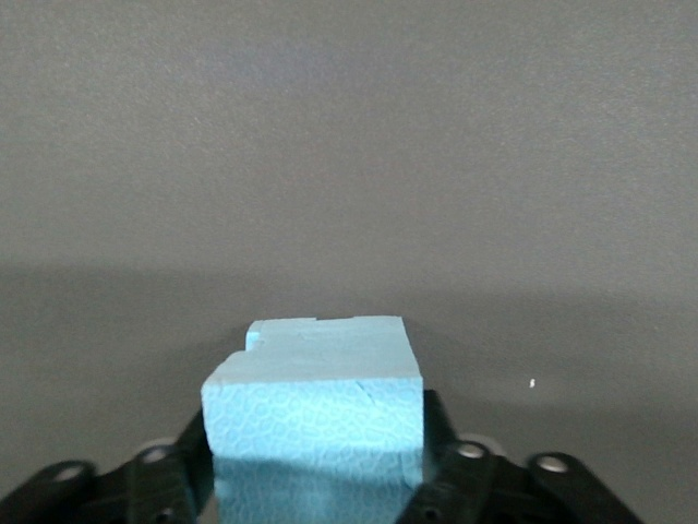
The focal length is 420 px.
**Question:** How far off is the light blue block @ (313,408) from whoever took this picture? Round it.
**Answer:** It's roughly 5 inches from the lens.

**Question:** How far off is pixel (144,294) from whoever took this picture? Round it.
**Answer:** It's roughly 7 inches from the lens.

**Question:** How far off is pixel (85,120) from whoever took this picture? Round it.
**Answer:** It's roughly 6 inches from the lens.

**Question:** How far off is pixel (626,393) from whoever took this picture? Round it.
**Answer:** It's roughly 7 inches from the lens.

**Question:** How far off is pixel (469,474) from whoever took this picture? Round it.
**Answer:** It's roughly 4 inches from the lens.

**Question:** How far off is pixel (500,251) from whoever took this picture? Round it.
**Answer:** It's roughly 7 inches from the lens.

